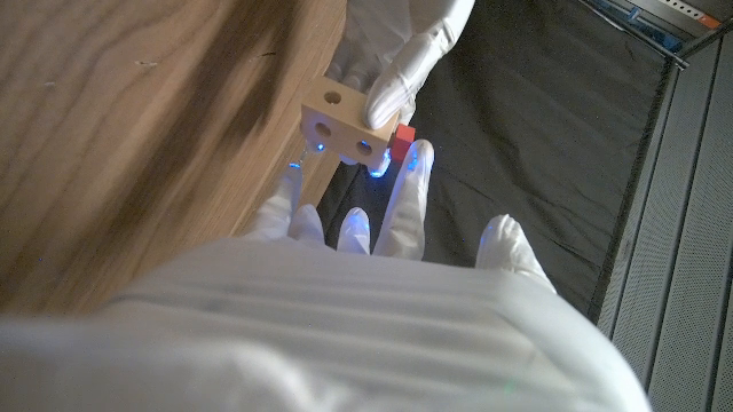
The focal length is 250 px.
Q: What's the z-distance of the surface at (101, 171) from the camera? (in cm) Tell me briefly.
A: Around 15 centimetres.
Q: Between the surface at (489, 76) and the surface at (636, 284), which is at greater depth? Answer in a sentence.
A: The surface at (636, 284), it's more distant.
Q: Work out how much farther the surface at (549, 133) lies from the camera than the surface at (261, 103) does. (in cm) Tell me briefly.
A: 50 centimetres.
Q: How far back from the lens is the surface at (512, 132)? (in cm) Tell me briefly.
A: About 76 centimetres.
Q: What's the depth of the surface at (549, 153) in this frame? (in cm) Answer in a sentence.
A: The surface at (549, 153) sits about 76 centimetres away.
